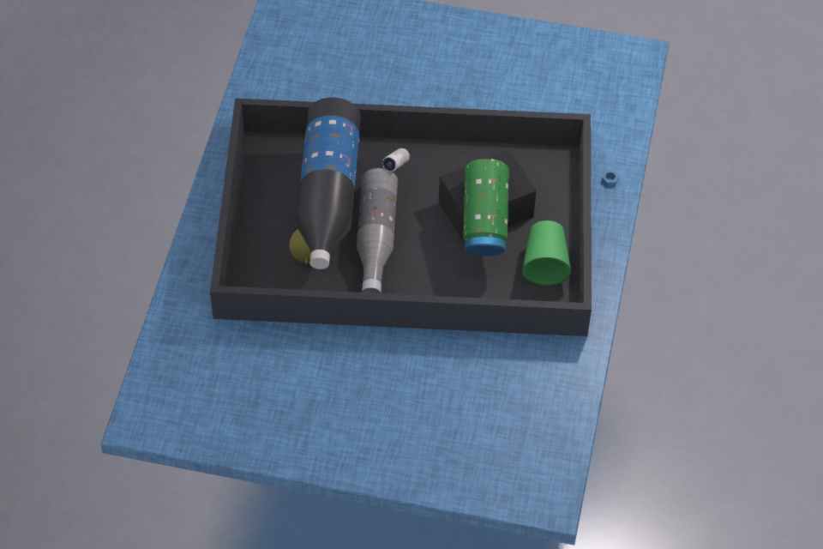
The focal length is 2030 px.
[request] 0.029 m wide hole, the bottle at (376, 225) pass or not
(yes/no)
[reply] No.
[request] Tell me how long the cup at (546, 255) is, end to end.
[reply] 0.11 m.
[request] Does a 0.05 m opening suffice to grasp the cup at (546, 255) across its width? (yes/no)
[reply] No.
[request] Estimate the camera's range to the nut at (609, 175).
[reply] 3.42 m.
